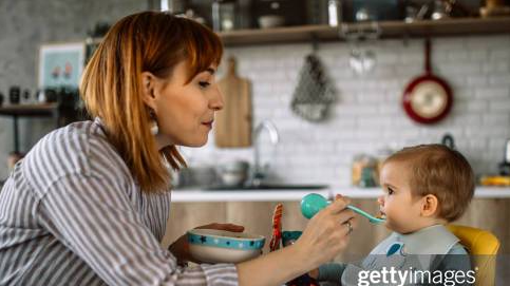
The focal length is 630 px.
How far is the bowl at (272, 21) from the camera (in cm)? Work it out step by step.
Endpoints: (257, 22), (284, 20)
Real size ≈ 17.8 cm
Size in pixels = √((284 - 257)² + (22 - 20)²) = 27 px
Distance = focal length · real size / size in pixels = 630 · 17.8 / 27 = 415.3 cm
